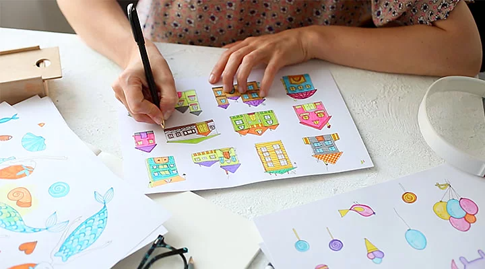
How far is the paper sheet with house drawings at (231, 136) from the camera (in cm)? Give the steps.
Endpoints: (121, 144), (352, 116)
Physical span ≈ 31.7 cm
Apparent span = √((352 − 121)² + (144 − 116)²) = 233 px
Focal length ≈ 530 px
Depth = focal length × physical span ÷ apparent span = 530 × 31.7 ÷ 233 = 72.1 cm
